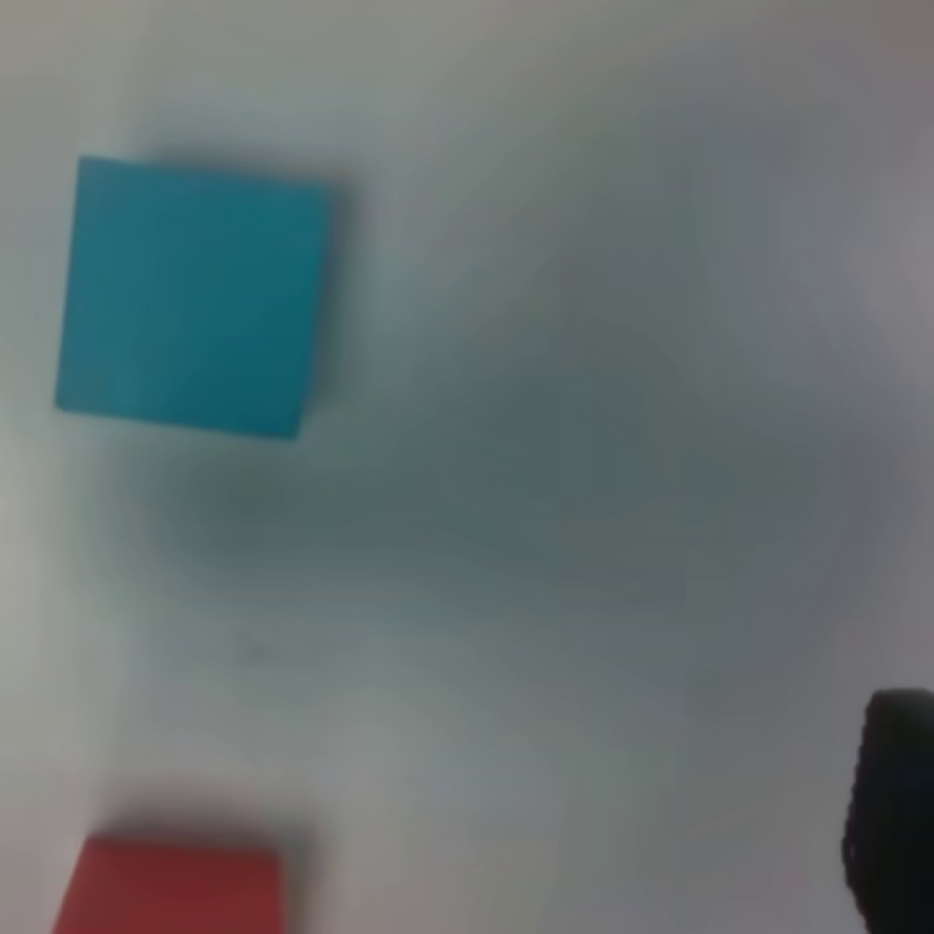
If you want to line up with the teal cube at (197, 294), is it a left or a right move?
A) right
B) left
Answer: B
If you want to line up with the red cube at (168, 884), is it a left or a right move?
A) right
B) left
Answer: B
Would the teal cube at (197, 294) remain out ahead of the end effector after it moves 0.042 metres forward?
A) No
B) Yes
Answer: B
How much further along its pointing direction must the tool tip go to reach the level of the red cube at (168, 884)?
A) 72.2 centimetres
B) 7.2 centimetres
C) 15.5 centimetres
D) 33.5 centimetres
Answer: B
